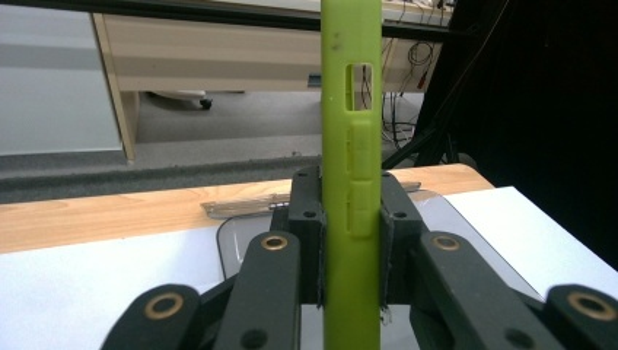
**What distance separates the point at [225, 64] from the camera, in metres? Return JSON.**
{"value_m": 1.289}

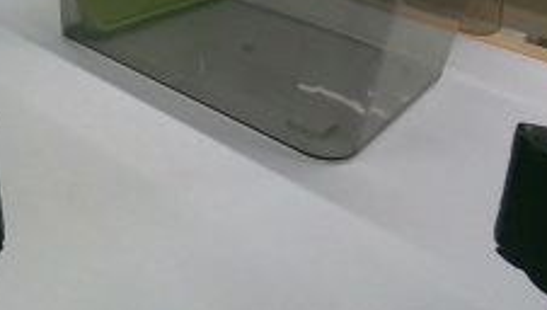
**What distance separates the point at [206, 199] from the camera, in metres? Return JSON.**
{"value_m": 0.229}

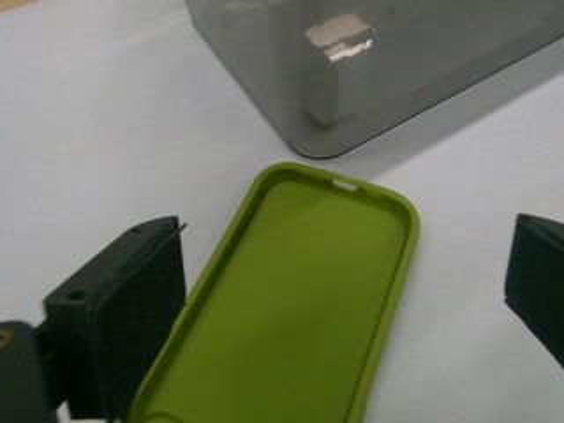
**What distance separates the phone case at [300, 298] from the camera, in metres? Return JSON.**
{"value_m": 0.157}

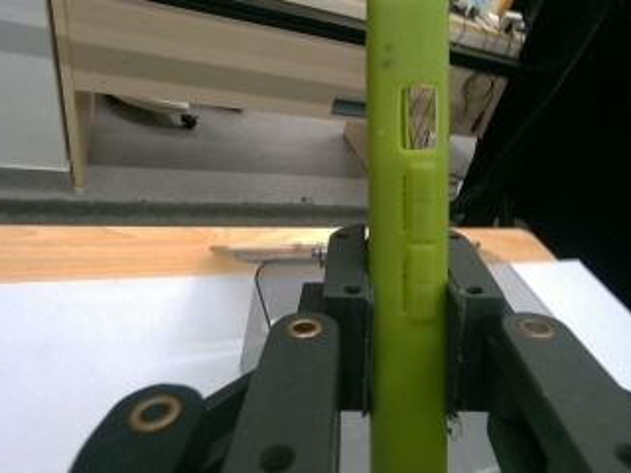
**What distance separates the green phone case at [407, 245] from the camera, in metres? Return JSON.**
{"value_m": 0.082}

